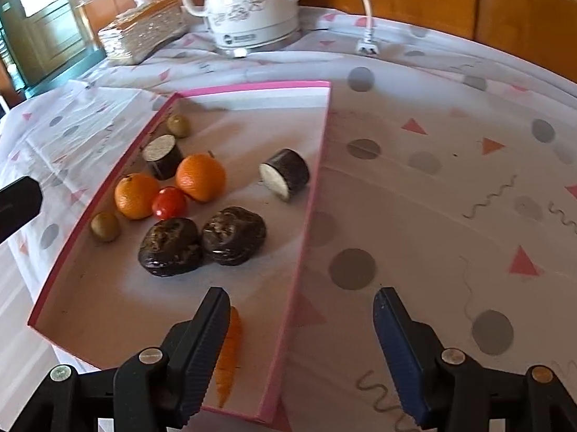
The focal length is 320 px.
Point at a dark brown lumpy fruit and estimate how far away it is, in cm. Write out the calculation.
Location: (233, 235)
Edges: (210, 256), (257, 214)
Span in pixels = √((257 - 210)² + (256 - 214)²) = 63 px
Real span ≈ 4.1 cm
Depth = focal length · real span / span in pixels = 320 · 4.1 / 63 = 20.8 cm
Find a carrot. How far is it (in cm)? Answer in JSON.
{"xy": [228, 360], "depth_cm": 15.7}
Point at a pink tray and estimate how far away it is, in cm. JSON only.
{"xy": [100, 306], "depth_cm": 20.0}
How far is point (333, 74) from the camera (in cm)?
35.4
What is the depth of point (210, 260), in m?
0.218
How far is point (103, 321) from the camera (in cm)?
19.2
